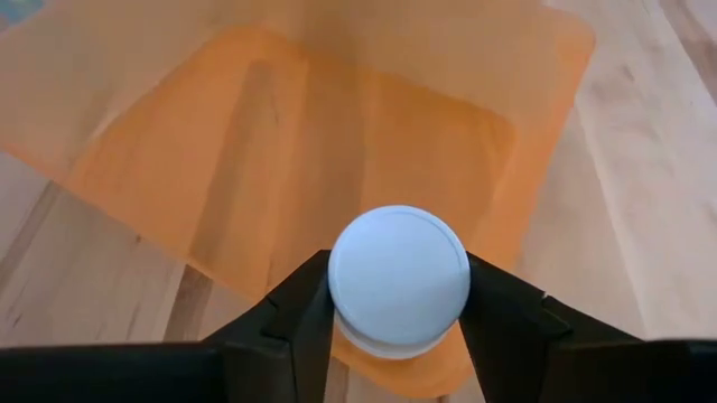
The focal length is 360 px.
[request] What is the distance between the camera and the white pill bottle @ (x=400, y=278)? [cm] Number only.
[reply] 9.2
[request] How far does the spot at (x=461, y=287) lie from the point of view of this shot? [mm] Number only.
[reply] 91
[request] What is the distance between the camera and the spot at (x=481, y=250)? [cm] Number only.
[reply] 18.5
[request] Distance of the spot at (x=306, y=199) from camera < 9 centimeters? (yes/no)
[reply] No.
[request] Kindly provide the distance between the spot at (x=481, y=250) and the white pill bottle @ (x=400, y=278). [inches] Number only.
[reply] 4.1
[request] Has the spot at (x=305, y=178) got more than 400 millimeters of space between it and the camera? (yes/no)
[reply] No.
